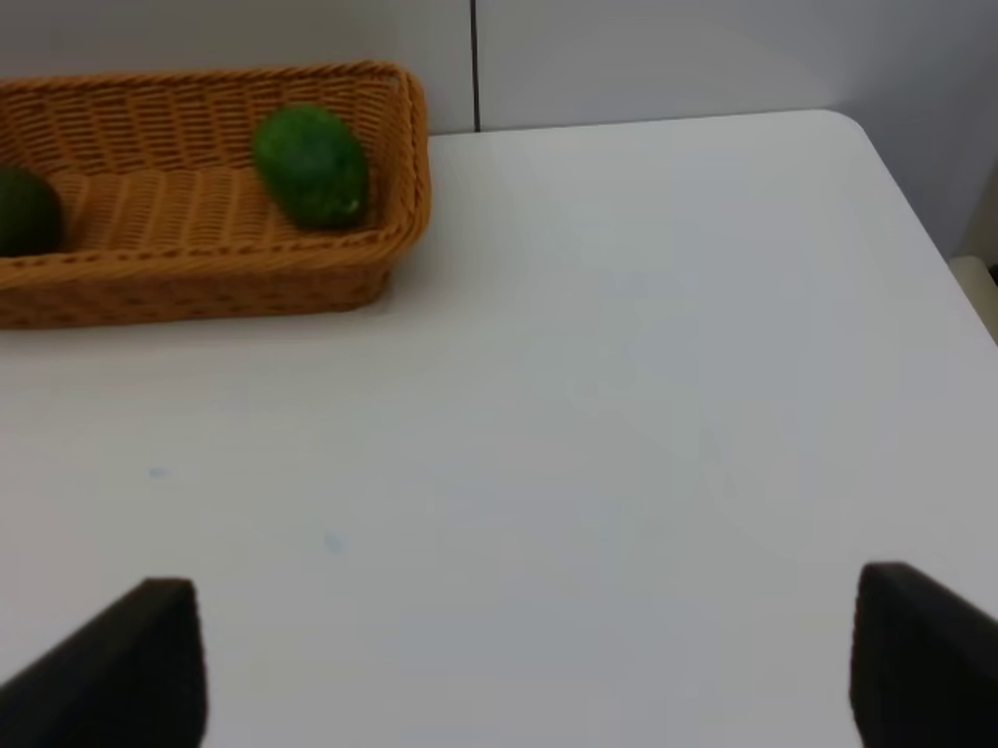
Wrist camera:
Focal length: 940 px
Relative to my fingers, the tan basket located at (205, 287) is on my left.
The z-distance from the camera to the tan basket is 0.51 meters.
